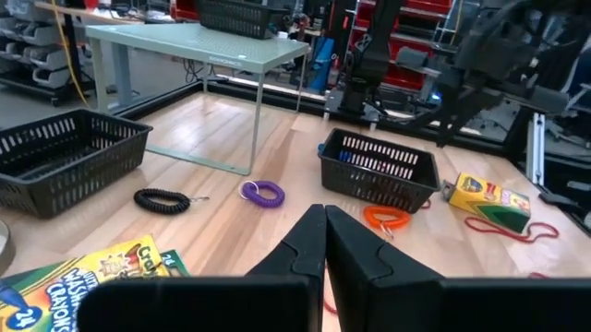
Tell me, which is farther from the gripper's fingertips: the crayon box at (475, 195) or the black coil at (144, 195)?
the crayon box
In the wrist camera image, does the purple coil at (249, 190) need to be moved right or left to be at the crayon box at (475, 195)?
right
